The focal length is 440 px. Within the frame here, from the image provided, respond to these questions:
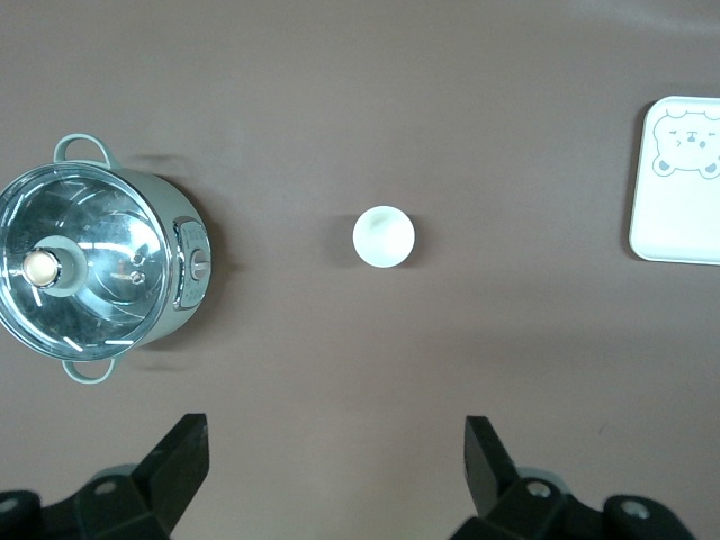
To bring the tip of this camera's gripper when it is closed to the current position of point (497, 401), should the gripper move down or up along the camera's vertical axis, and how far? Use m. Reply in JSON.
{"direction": "down", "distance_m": 0.125}

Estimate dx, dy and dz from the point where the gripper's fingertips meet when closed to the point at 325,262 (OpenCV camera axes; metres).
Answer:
(-0.045, -0.080, 0.476)

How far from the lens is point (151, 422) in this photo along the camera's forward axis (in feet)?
2.245

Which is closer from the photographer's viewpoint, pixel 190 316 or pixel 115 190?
pixel 115 190

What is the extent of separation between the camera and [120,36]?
0.622 m

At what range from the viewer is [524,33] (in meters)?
0.590

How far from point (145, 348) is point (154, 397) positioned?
8.0 cm

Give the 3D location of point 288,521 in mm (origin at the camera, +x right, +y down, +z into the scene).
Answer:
(-119, 392, 689)

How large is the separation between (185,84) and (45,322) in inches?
14.67

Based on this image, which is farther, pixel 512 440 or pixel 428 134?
pixel 512 440

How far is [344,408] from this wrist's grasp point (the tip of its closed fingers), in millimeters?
518

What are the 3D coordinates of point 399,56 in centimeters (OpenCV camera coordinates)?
(5.0, -30.3, 60.3)

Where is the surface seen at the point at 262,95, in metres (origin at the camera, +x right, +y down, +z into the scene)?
(-0.144, -0.257, 0.619)

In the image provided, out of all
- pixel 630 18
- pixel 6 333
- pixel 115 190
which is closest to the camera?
pixel 115 190

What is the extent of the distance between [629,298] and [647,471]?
0.868 feet

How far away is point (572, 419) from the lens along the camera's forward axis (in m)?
0.643

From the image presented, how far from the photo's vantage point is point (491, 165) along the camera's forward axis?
2.006 feet

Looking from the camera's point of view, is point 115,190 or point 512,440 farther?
point 512,440

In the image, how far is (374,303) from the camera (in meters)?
0.642

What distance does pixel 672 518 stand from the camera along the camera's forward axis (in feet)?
0.306

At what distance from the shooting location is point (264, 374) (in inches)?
26.15

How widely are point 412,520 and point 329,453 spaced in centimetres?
16.7

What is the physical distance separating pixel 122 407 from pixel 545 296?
670 mm

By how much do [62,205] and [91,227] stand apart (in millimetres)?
43

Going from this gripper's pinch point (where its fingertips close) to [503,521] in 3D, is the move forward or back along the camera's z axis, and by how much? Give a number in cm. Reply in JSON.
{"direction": "back", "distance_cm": 7.5}

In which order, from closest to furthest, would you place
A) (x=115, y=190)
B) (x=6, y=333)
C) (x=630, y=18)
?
(x=115, y=190)
(x=630, y=18)
(x=6, y=333)

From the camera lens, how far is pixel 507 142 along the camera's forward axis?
60.7 centimetres
